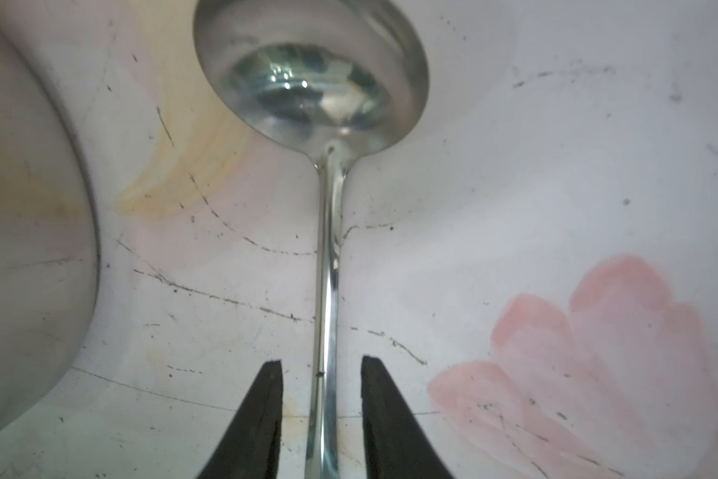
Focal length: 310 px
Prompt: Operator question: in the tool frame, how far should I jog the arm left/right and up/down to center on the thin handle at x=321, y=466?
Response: 0.001 meters right, then 0.101 meters down

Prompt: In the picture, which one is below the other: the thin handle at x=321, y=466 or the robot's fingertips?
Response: the thin handle at x=321, y=466

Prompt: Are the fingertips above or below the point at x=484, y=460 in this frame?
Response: above

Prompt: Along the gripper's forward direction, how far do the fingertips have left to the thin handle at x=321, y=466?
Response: 0.024 meters

